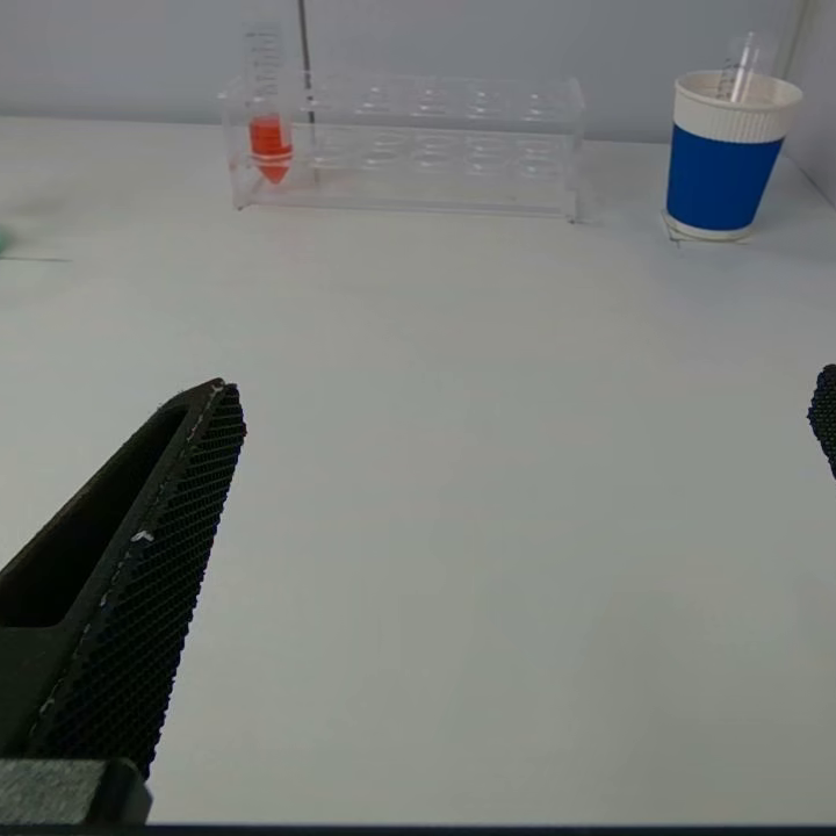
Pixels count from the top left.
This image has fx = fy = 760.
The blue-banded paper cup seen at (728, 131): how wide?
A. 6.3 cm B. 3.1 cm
A.

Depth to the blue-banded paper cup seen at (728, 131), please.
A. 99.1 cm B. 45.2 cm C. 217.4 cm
B.

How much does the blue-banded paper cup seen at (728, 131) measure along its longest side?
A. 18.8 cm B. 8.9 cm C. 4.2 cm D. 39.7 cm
B.

